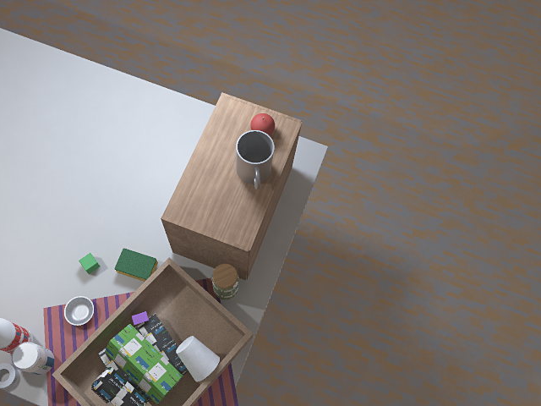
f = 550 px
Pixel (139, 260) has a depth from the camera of 1.47 m.
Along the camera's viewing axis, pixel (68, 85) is 1.71 m out.
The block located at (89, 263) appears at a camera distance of 1.47 m.
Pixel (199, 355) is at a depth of 1.33 m.
